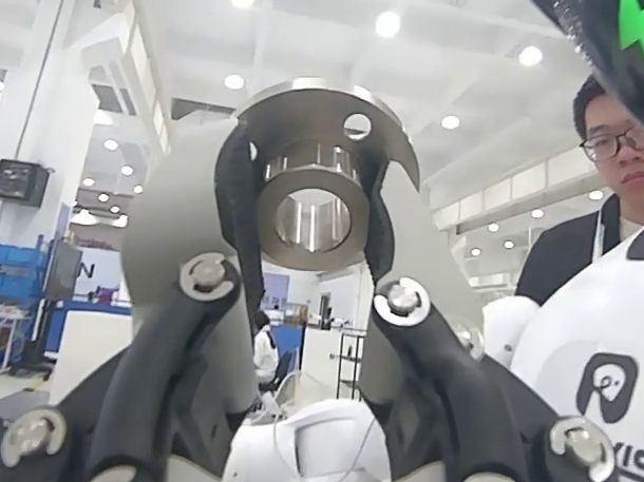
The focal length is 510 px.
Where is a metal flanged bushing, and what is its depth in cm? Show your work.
Position in the image: (323, 140)
Edges: (317, 78), (349, 264)
Size in pixels = √((349 - 317)² + (264 - 78)²) = 189 px
Real size ≈ 4.9 cm
Distance from the camera = focal length · real size / size in pixels = 510 · 4.9 / 189 = 13.2 cm
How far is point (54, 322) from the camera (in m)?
7.01
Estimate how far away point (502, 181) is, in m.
8.49
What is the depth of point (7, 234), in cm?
655.1
